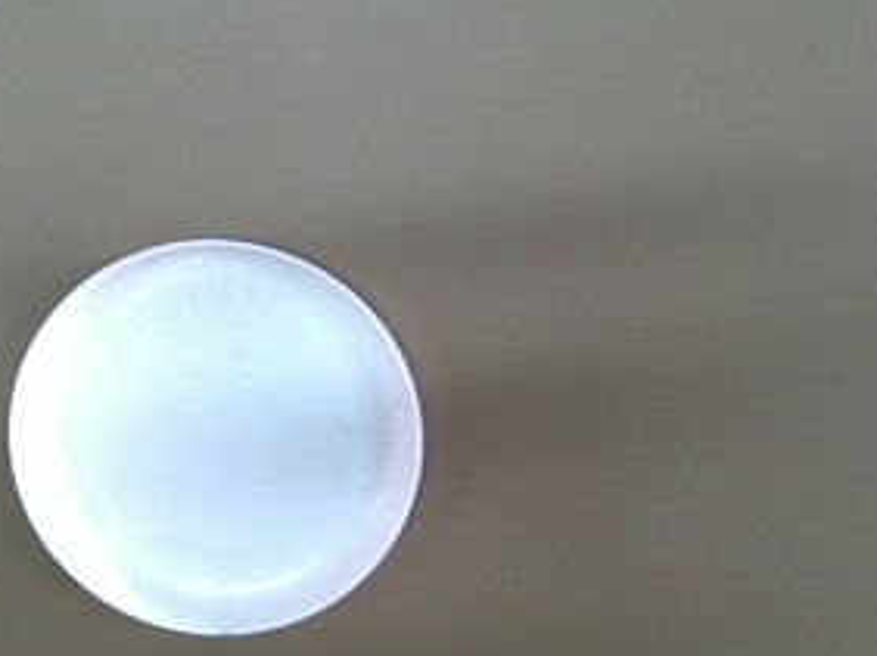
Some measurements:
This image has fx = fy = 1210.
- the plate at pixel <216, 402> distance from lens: 55 centimetres
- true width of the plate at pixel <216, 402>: 19 centimetres
